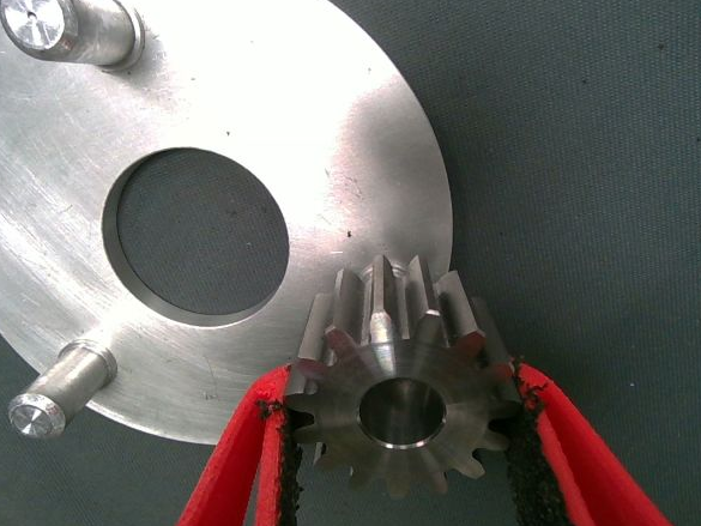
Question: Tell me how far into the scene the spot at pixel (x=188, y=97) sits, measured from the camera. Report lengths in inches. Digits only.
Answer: 4.4

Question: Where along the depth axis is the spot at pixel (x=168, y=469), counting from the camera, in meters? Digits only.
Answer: 0.163

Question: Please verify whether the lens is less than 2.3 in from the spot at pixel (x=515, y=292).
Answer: no

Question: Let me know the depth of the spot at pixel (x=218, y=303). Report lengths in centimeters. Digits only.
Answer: 13.7

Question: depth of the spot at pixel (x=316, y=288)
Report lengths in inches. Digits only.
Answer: 5.1

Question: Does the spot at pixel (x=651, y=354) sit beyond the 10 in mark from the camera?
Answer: no

